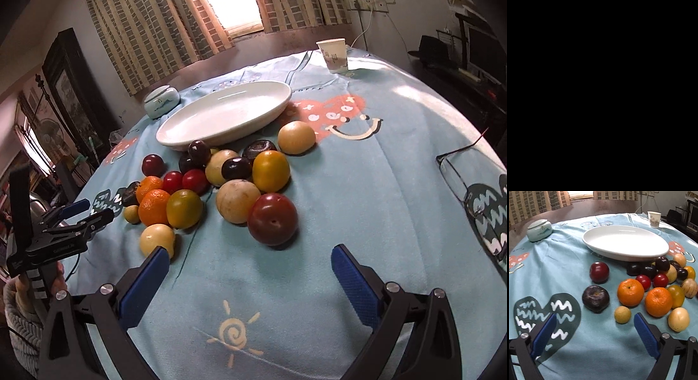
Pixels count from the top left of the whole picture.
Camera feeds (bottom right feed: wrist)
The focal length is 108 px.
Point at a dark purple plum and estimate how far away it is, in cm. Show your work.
Location: (596, 298)
Opposite edges: (583, 292), (608, 305)
Size in the image = √((608 - 583)² + (305 - 292)²) = 28 px
True size ≈ 4.5 cm
Depth = focal length · true size / size in the image = 108 · 4.5 / 28 = 17.4 cm
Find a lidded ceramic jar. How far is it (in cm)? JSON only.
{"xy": [539, 229], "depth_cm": 40.3}
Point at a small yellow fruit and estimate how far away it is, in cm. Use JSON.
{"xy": [622, 314], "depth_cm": 14.2}
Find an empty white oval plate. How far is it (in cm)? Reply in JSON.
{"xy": [624, 241], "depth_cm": 32.2}
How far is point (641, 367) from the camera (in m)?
0.10
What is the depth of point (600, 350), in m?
0.13
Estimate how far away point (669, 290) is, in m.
0.15
